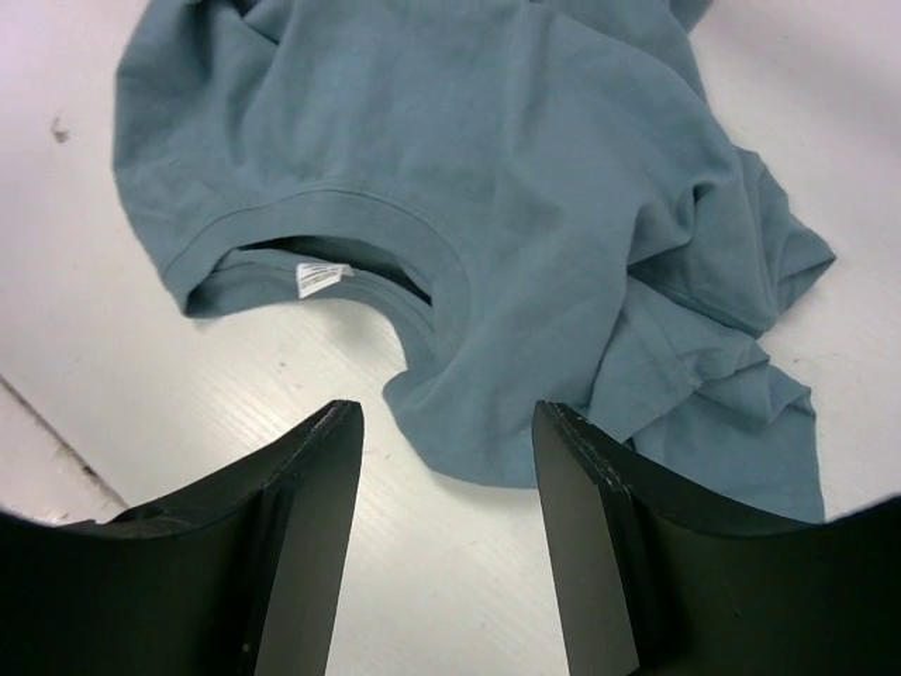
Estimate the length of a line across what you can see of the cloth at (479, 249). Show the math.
Actual size ≈ 35.4 cm
Edge pixels: (139, 236), (828, 263)
Apparent size = √((828 − 139)² + (263 − 236)²) = 690 px
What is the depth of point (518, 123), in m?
0.229
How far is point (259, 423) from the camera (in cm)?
31.1
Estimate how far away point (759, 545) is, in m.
0.042
